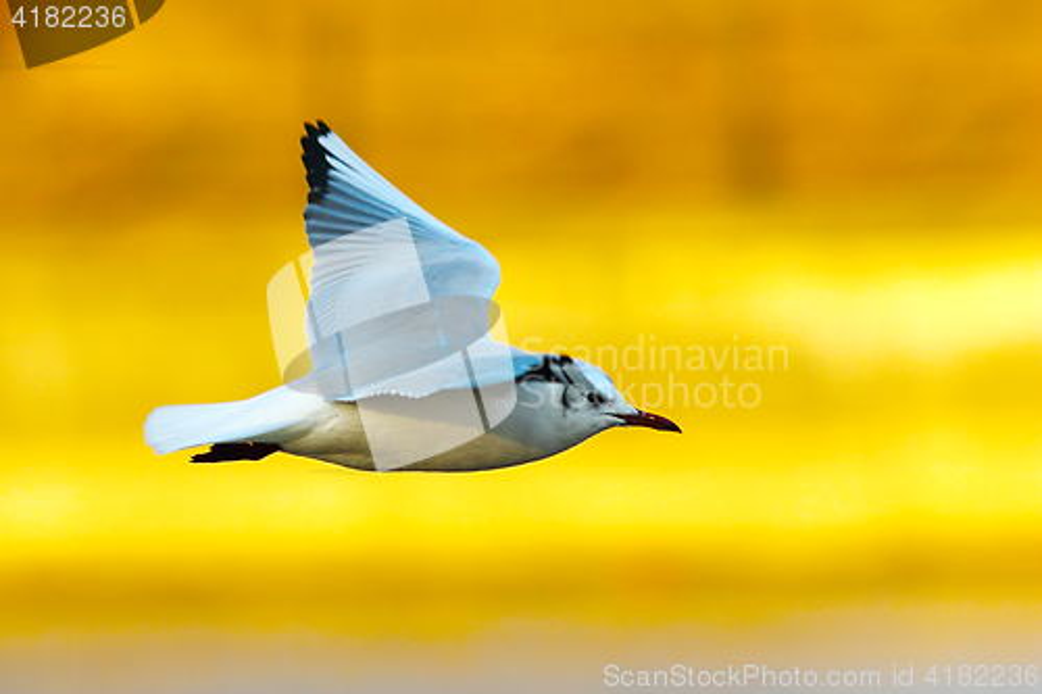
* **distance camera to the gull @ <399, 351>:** 100.1 centimeters
